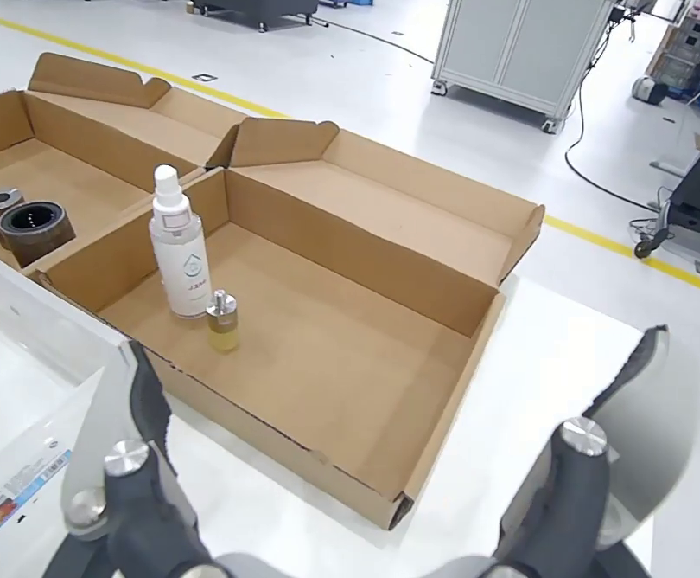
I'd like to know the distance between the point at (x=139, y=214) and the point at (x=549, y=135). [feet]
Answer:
8.6 ft
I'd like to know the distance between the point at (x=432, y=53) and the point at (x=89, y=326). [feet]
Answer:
12.5 ft
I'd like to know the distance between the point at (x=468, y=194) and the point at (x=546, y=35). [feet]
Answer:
7.4 ft
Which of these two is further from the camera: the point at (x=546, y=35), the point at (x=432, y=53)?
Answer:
the point at (x=432, y=53)
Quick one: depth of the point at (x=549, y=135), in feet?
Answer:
8.0 ft
